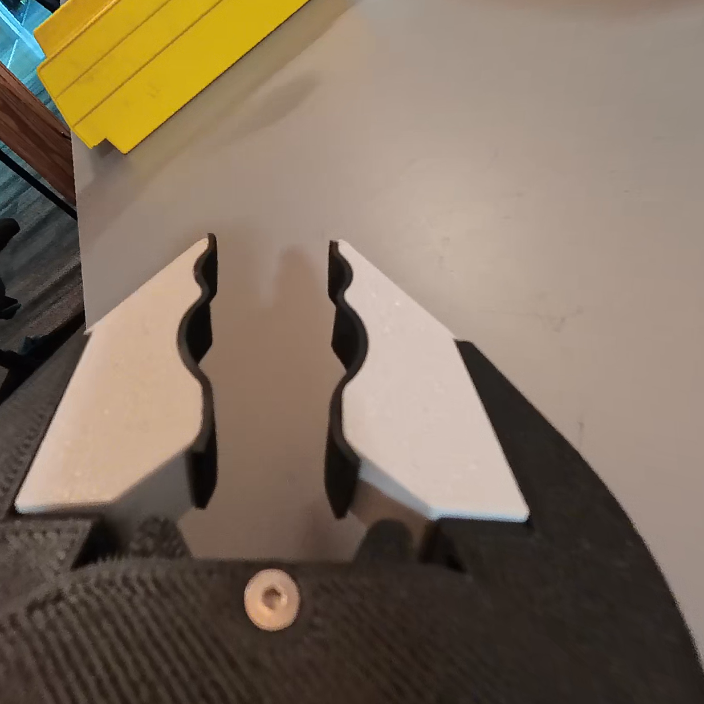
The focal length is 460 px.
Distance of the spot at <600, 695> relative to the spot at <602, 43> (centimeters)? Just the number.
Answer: 26.8
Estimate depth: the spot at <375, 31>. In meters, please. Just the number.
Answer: 0.315
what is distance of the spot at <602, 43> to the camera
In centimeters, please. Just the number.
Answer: 22.5
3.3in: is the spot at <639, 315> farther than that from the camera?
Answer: Yes.
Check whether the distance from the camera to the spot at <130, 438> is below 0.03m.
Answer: No.
